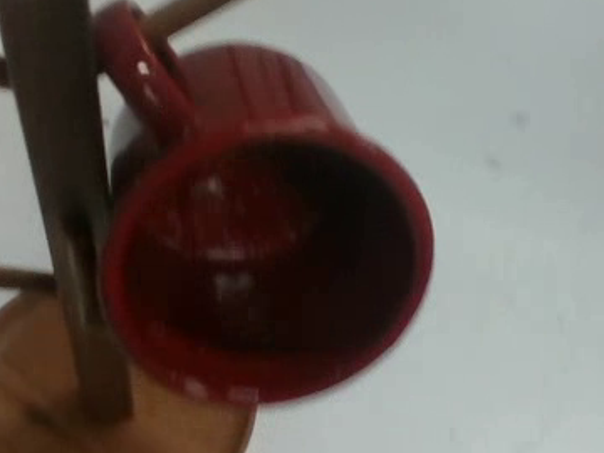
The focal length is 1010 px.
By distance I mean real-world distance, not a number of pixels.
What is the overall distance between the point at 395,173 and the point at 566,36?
44.6cm

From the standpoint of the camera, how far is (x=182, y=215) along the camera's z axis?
38.1 centimetres

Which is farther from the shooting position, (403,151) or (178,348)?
(403,151)

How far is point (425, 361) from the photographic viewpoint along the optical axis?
0.56 m

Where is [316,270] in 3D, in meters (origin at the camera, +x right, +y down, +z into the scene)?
(0.005, 0.016, 0.374)

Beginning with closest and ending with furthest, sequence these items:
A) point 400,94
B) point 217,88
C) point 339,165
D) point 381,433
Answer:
point 217,88 → point 339,165 → point 381,433 → point 400,94

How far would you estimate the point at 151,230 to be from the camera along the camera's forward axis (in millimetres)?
375

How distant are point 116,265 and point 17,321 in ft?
0.86

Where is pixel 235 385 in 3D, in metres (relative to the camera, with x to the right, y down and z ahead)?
(-0.021, 0.051, 0.322)

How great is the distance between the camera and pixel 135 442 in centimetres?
50.8

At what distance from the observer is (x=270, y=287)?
1.241ft

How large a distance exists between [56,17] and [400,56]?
0.43 metres

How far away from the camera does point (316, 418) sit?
0.53 meters

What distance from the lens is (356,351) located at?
32.6cm

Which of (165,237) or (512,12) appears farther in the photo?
(512,12)

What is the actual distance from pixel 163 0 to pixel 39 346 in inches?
10.21

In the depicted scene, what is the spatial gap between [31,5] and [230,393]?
130mm

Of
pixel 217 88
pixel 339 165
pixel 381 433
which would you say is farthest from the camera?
pixel 381 433

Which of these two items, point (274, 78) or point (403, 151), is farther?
point (403, 151)

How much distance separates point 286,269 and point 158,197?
0.11 m

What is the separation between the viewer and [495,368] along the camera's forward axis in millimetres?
558

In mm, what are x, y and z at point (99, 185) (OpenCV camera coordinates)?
(-66, -13, 334)

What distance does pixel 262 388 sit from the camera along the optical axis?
32.3cm
